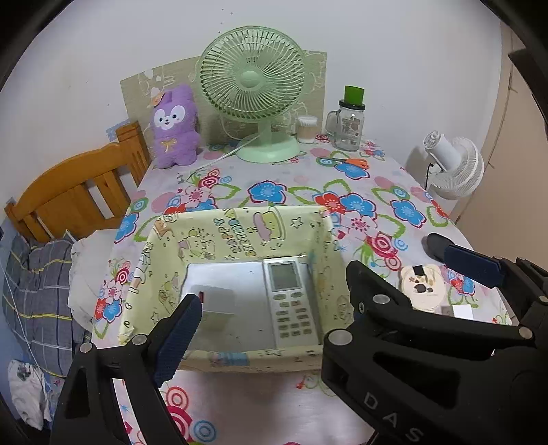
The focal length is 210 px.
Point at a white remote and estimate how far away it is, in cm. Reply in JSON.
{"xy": [294, 323], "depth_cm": 20.9}
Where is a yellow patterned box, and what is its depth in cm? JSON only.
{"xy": [248, 233], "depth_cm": 24.2}
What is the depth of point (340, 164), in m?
0.48
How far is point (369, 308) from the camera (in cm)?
6.9
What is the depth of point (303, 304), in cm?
22.4
